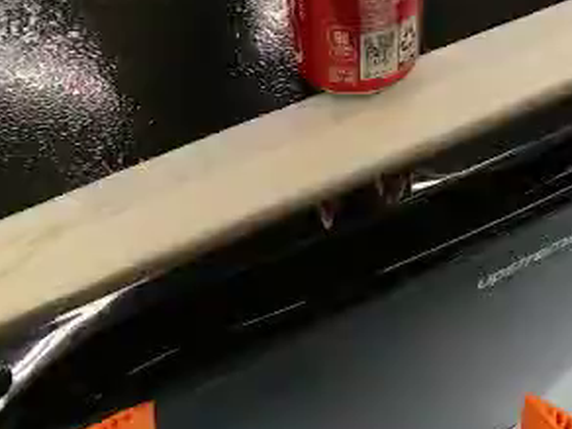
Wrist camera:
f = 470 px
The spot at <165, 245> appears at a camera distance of 18.6 centimetres.
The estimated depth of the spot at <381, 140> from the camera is 20.5 centimetres.
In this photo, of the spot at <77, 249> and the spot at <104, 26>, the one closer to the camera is the spot at <77, 249>.
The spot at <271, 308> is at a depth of 18.5 centimetres.
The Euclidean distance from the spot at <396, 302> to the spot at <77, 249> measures 13.2 centimetres.
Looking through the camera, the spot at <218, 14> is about 29.0 centimetres away.
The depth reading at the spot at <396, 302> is 20.2 centimetres.
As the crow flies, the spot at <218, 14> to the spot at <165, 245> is 16.0 centimetres.
